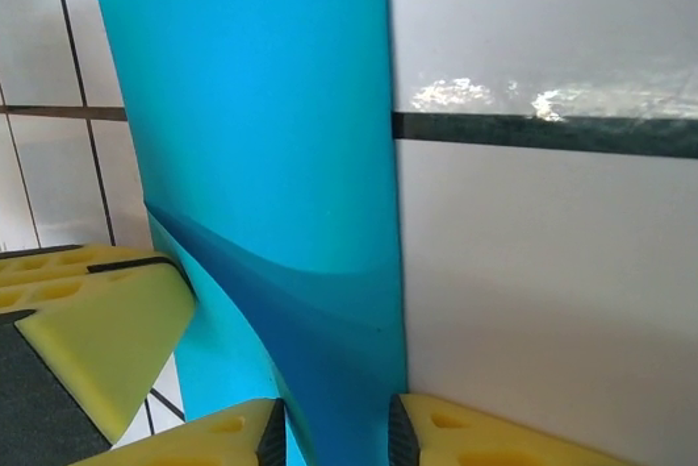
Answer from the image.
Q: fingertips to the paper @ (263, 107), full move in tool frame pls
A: Left by 1.4 cm, up by 5.0 cm, forward by 2.7 cm
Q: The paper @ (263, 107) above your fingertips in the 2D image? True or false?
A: True
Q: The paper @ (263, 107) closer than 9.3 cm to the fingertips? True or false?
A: True
